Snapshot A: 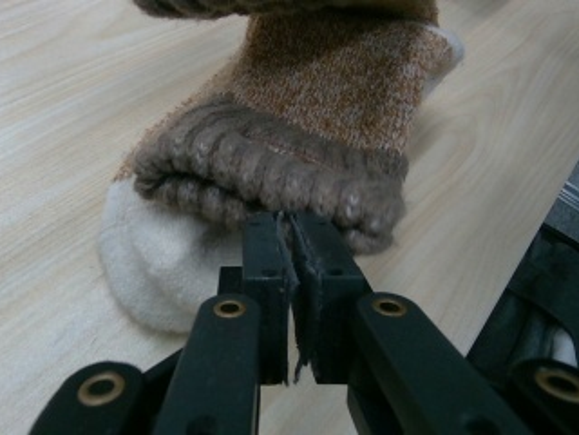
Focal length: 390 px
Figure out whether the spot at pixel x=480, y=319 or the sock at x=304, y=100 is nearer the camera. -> The sock at x=304, y=100 is closest.
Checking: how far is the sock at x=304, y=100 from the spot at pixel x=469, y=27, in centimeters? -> approx 23.6 cm
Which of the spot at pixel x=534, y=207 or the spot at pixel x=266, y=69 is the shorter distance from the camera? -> The spot at pixel x=266, y=69 sits closer.
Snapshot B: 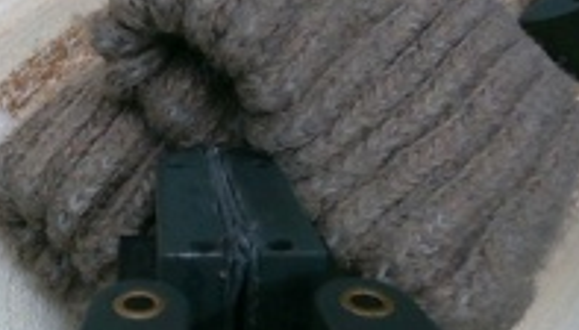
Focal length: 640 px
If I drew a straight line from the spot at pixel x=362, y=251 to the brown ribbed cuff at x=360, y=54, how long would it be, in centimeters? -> About 3.1 cm apart.
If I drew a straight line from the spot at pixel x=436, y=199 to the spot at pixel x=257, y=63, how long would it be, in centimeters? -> approx 3.1 cm
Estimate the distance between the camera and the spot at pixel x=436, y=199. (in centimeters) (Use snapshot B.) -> It's about 9.5 cm away.
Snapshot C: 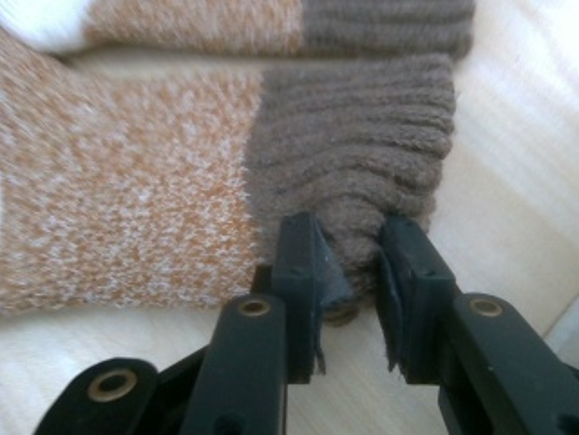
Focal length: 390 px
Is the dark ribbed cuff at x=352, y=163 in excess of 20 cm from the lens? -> nope
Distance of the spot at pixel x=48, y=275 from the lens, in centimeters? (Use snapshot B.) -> Its depth is about 12.3 cm.
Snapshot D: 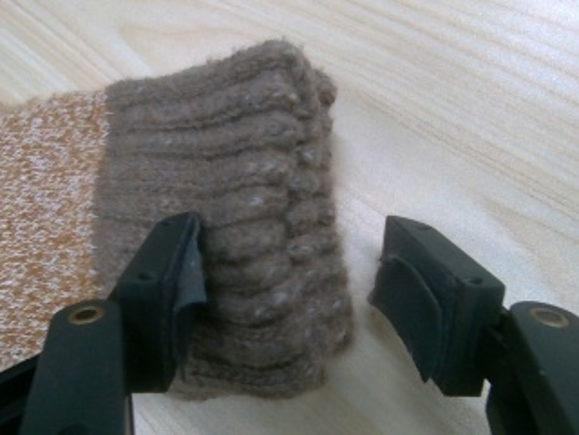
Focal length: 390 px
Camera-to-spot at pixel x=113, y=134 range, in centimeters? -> Looks like 12.6 cm.
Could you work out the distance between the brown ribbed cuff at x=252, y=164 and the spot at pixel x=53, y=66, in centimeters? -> About 13.3 cm apart.
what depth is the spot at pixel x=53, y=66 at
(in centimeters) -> About 16.5 cm.
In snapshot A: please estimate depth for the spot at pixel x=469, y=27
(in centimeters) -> I'd say 31.5 cm.
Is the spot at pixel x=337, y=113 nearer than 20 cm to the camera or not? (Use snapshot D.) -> yep
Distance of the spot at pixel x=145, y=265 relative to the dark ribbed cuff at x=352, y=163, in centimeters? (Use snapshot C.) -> Roughly 5.8 cm.
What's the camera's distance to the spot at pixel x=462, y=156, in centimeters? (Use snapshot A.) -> It's roughly 23.2 cm from the lens.
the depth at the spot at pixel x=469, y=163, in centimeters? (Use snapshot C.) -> About 14.1 cm from the camera.
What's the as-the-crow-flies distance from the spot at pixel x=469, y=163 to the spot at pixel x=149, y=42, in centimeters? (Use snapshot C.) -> It's about 12.7 cm.
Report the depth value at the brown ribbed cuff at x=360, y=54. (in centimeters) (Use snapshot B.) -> That's 10.2 cm.
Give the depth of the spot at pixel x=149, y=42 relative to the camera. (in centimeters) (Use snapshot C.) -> Roughly 14.9 cm from the viewpoint.
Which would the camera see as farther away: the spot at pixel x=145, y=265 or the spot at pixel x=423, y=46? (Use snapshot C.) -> The spot at pixel x=423, y=46.
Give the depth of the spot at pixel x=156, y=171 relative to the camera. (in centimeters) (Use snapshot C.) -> Around 11.4 cm.
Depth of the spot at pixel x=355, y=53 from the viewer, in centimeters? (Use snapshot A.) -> It's roughly 15.5 cm from the lens.
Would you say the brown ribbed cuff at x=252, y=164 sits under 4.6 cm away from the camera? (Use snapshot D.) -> nope
